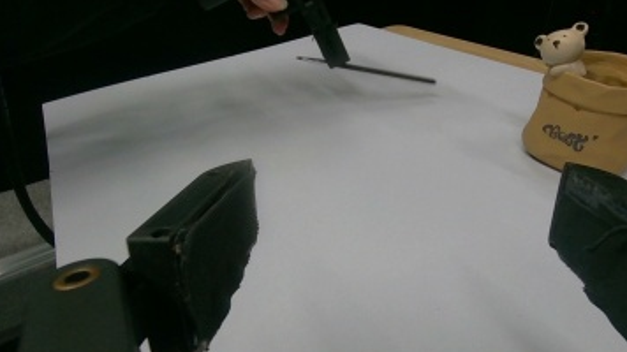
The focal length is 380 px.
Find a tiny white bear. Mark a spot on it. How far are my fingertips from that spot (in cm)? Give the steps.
Where the fingertips would meet: at (395, 194), depth ≈ 11.2 cm
Tiny white bear: at (562, 46), depth ≈ 25.7 cm
Ahead = object depth - fingertip depth = 25.7 - 11.2 = 14.5 cm
Right of the fingertips ≈ 12.5 cm
Down from the fingertips ≈ -8.9 cm
Distance = √(ahead² + right² + down²) = √(14.5² + 12.5² + (-8.9)²) = 21.1 cm
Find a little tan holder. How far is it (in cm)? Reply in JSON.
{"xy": [590, 122], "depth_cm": 26.0}
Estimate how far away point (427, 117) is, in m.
0.389
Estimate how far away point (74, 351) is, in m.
0.046
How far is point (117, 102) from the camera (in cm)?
47.7
